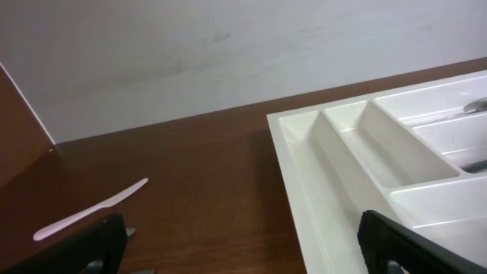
[request] What is the Euclidean distance from the gripper fingertips to the white plastic five-compartment cutlery tray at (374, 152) (centimeters)?
[reply] It measures 33.7 cm.
